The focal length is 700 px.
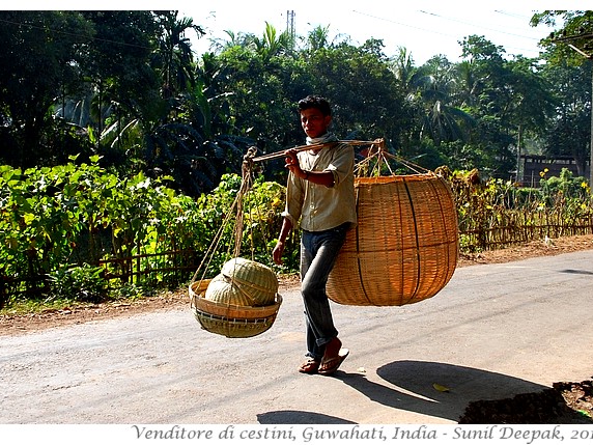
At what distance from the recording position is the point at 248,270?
14.5ft

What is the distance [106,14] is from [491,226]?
53.8ft

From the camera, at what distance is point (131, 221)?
8586 mm

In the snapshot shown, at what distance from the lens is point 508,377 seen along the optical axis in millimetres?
5152

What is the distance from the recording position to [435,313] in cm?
744

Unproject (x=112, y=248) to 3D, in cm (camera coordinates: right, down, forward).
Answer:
(-230, 32, 879)

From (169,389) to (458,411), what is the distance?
1863mm

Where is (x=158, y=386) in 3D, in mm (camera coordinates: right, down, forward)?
(-927, 1097, 4703)

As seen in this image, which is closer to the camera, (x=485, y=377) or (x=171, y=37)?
(x=485, y=377)

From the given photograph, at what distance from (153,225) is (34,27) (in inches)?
579

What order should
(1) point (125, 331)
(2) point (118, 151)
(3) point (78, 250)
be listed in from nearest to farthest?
(1) point (125, 331) < (3) point (78, 250) < (2) point (118, 151)

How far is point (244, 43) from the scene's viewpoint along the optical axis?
51344mm

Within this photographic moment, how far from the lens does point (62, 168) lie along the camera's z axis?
811 centimetres

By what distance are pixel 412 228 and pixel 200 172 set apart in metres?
22.0

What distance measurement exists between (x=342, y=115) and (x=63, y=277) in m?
29.6

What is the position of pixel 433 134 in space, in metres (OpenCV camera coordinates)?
(8.90, -5.71, 45.50)

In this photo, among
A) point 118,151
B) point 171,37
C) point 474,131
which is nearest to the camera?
point 118,151

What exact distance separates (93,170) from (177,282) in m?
1.85

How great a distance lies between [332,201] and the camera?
4.80 metres

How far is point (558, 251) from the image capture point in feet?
49.6

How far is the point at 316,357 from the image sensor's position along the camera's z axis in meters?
5.07

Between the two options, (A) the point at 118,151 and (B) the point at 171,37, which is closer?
(A) the point at 118,151

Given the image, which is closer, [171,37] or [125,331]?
[125,331]
